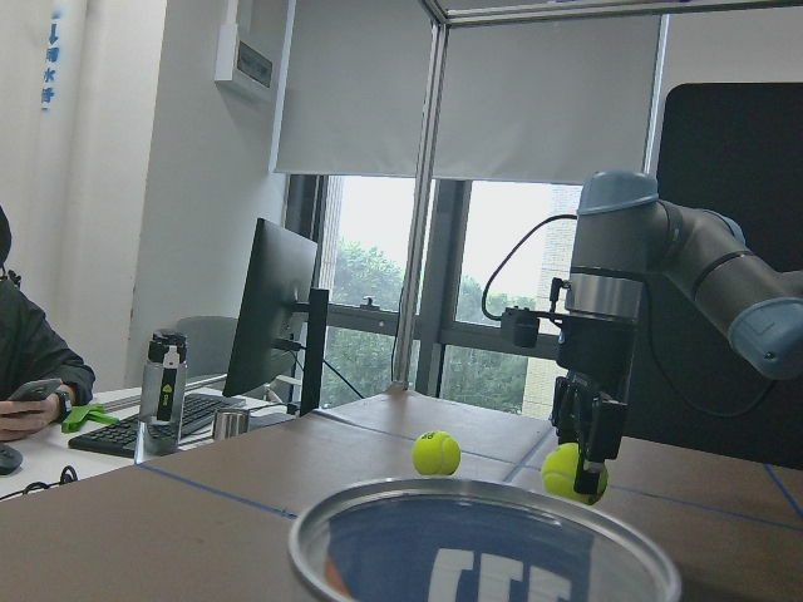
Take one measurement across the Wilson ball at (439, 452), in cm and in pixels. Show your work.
Real span ~ 6.4 cm
Opposite edges: (412, 452), (459, 452)
Span in the image = 459 - 412 = 47 px
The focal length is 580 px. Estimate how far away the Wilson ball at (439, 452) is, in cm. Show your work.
Distance = focal length * real span / span in the image = 580 * 6.4 / 47 = 79.0 cm
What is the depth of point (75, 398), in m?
1.230
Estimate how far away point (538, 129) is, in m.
2.503
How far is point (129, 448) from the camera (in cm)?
103.8
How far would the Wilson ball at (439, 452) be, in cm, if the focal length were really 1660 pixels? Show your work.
Distance = focal length * real span / span in the image = 1660 * 6.4 / 47 = 226.0 cm
